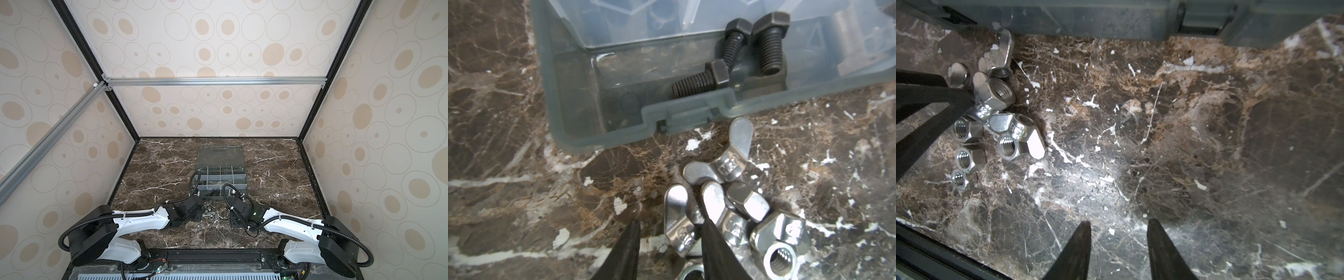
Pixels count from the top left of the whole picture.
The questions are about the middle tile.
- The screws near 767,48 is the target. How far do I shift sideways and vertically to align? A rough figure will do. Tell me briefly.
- Move the gripper 7 cm right and 9 cm up.
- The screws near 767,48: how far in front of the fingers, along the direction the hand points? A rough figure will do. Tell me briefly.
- Roughly 6 cm ahead of the tips.
